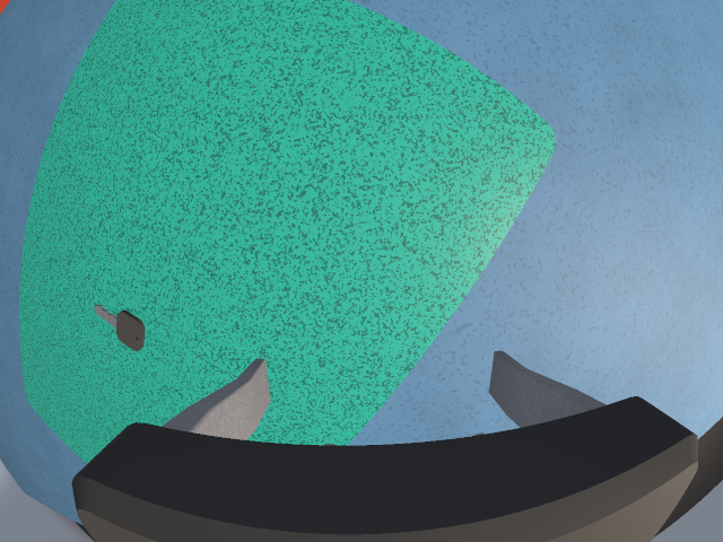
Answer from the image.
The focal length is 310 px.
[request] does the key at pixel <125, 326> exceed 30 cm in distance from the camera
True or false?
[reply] False.
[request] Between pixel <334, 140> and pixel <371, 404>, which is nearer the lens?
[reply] Pixel <334, 140>.
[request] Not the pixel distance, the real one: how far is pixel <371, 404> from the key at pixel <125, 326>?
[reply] About 15.4 cm, straight-line.
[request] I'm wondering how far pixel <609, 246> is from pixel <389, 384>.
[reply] I'd say 14.5 cm.
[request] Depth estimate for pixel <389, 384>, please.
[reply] Pixel <389, 384> sits about 15.5 cm away.
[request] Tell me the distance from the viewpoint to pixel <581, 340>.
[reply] 14.9 cm from the camera.
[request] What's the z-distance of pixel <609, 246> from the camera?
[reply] Around 13.7 cm.
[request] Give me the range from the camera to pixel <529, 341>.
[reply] Somewhere near 15.0 cm.
